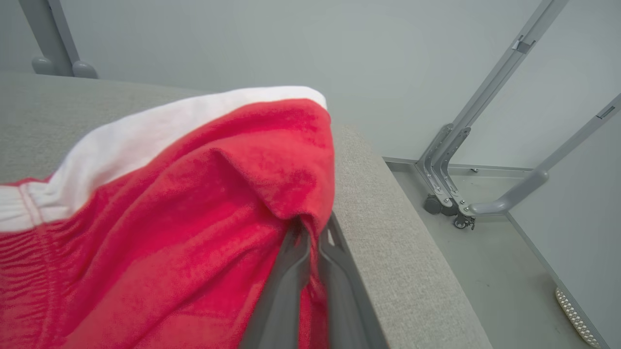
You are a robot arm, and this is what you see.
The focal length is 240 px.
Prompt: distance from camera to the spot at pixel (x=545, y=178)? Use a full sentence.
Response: Measured from the camera, the spot at pixel (x=545, y=178) is 60.5 cm away.

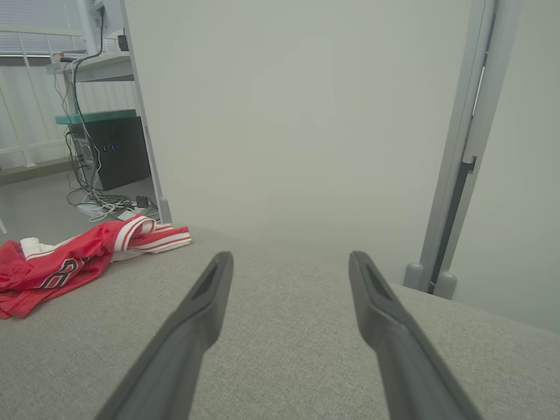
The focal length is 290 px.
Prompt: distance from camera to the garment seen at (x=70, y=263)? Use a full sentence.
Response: Measured from the camera, the garment seen at (x=70, y=263) is 40.2 cm away.

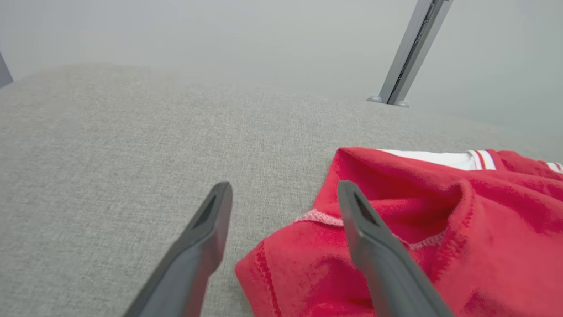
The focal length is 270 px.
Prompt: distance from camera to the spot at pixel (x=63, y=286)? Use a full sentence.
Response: Measured from the camera, the spot at pixel (x=63, y=286) is 13.0 cm away.

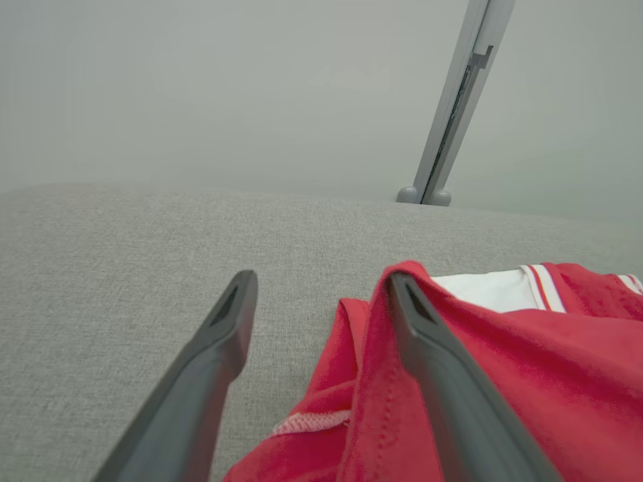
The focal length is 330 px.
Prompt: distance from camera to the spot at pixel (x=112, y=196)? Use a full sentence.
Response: Measured from the camera, the spot at pixel (x=112, y=196) is 32.5 cm away.

